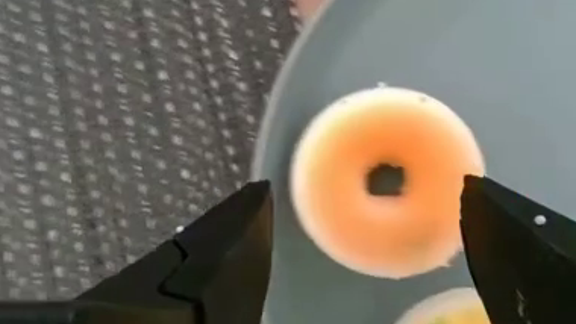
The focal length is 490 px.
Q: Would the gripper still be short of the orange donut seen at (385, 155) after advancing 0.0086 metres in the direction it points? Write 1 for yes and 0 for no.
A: 1
